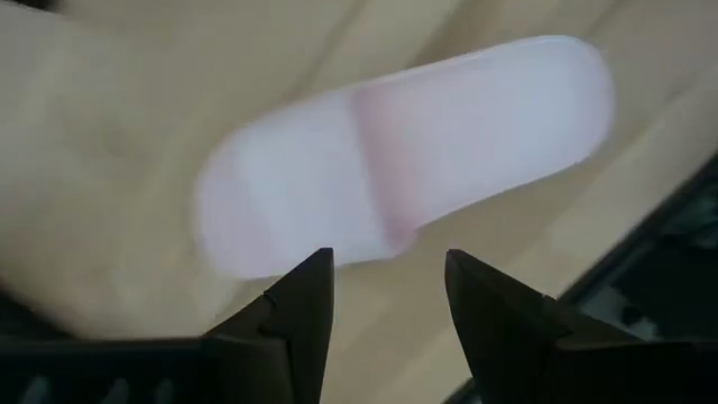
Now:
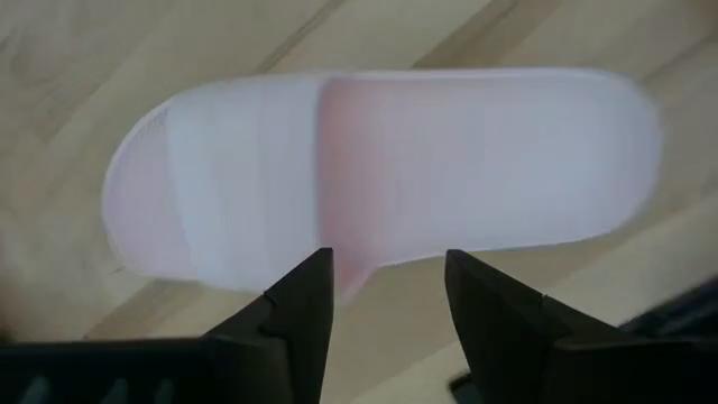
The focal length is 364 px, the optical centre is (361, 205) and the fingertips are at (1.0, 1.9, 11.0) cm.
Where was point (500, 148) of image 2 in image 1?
[492, 110]
